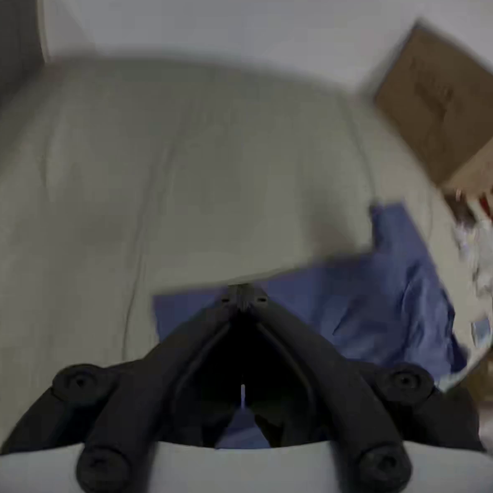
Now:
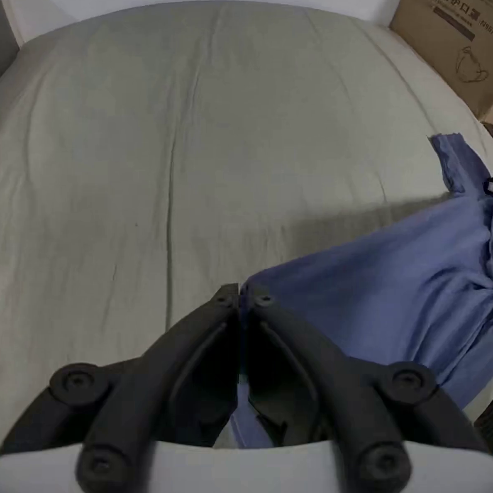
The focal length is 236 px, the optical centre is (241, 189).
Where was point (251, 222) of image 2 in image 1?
[200, 253]
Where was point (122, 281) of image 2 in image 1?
[106, 277]
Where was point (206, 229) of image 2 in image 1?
[168, 253]
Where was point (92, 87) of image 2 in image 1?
[102, 122]
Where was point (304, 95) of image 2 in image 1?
[264, 162]
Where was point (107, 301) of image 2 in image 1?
[93, 289]
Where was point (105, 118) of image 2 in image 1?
[109, 154]
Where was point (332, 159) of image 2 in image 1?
[271, 218]
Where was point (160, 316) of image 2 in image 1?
[127, 304]
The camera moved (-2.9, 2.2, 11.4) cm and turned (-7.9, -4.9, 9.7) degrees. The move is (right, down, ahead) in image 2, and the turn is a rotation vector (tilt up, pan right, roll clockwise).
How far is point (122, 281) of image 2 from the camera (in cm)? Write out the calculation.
In image 1: (106, 277)
Lens distortion: too large to triangulate
Depth ~ 19.9 cm
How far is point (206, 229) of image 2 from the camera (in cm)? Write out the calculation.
In image 1: (168, 253)
Lens distortion: small
Without the rotation = (168, 253) rotated by (7.9, 4.9, -9.7) degrees = (200, 227)
Disparity in x = 200 - 206 = -6 px, too small to triangulate
Depth ~ 23.5 cm
